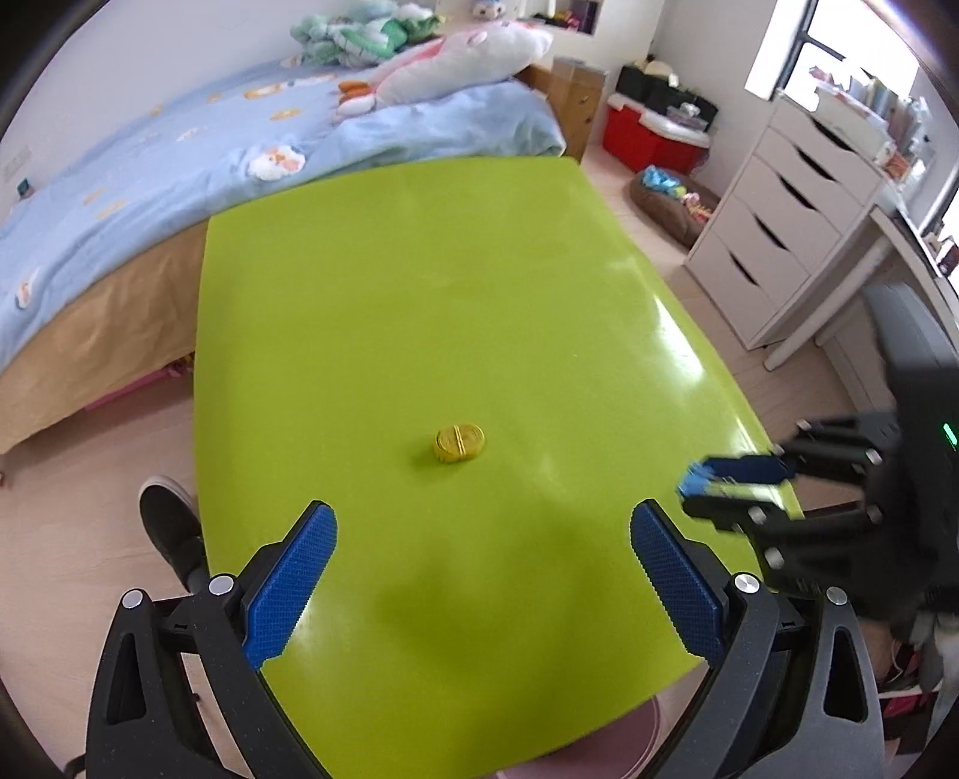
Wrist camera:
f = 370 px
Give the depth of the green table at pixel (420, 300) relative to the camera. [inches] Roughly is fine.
11in
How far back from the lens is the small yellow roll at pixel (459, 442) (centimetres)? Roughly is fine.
22cm
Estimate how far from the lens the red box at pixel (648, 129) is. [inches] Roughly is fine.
43in
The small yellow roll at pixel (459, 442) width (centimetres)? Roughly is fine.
3cm
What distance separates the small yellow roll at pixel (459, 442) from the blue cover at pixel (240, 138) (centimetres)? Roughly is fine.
67cm
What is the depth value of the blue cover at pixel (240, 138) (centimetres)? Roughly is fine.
41cm
